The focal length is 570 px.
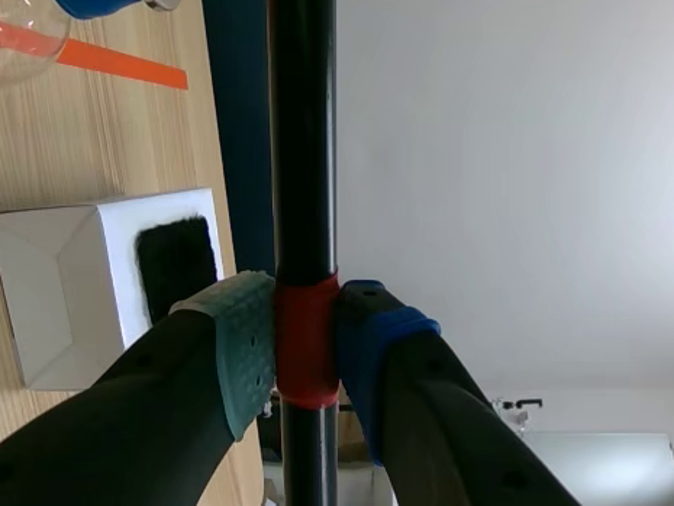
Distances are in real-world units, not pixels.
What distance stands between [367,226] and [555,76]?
2.323 feet

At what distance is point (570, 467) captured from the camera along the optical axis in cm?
231.2

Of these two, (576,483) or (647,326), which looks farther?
(576,483)

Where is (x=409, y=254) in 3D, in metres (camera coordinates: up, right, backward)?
(-0.006, 0.244, -1.901)

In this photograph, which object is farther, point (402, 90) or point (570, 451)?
point (570, 451)

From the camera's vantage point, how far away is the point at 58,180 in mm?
412

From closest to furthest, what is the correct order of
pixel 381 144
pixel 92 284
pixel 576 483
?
pixel 92 284
pixel 381 144
pixel 576 483

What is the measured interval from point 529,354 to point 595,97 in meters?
1.163

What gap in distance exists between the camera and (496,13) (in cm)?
132.9

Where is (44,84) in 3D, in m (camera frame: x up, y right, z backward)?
(0.116, -0.202, -0.403)

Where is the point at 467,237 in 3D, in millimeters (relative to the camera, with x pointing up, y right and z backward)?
(50, 419, -1812)

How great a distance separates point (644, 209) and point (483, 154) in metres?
0.540

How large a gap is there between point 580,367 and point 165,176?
216.2 cm

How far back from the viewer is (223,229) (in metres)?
0.673

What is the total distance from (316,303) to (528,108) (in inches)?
59.03

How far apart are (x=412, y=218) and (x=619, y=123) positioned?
0.636 metres

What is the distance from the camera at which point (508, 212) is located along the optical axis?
5.654ft

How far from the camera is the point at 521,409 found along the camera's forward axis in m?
2.148

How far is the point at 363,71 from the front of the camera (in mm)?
1454

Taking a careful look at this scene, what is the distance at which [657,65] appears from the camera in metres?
1.374

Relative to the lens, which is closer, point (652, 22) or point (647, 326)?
point (652, 22)

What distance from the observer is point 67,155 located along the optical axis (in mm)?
422

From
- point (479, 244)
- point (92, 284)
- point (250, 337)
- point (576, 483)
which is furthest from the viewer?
point (576, 483)
